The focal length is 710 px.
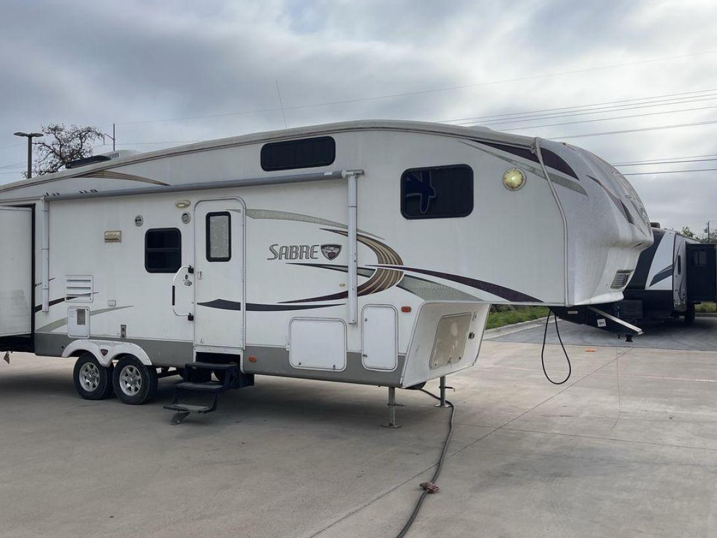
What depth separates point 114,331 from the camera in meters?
9.21

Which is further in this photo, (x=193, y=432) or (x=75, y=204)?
(x=75, y=204)

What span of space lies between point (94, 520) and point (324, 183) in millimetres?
4231

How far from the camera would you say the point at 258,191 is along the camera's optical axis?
824 cm

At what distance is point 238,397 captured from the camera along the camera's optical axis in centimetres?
1013

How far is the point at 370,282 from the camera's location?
755 cm

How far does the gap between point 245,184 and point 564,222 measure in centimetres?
365

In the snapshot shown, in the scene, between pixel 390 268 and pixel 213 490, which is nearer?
pixel 213 490

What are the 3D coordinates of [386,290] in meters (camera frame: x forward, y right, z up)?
(7.48, 0.29, -0.23)

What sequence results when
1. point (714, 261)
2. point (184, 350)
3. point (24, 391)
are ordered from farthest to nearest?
1. point (714, 261)
2. point (24, 391)
3. point (184, 350)

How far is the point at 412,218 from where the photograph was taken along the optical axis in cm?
740

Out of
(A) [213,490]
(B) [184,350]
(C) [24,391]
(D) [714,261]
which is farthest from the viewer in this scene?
(D) [714,261]

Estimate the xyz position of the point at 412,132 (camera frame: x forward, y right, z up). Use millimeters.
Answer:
(7478, 566, 1446)

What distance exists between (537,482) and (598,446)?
154 centimetres

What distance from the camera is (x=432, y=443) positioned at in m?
7.48

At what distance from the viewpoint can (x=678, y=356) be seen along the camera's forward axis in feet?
47.8

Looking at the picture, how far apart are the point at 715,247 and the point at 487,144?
52.5 ft

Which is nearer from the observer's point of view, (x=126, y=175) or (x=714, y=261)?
(x=126, y=175)

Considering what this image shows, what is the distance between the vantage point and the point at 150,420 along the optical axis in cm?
849

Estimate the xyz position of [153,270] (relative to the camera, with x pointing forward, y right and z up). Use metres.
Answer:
(8.93, -2.63, -0.03)

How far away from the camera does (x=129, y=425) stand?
8208 millimetres

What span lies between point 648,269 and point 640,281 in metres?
0.37

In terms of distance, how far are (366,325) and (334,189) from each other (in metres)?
1.55
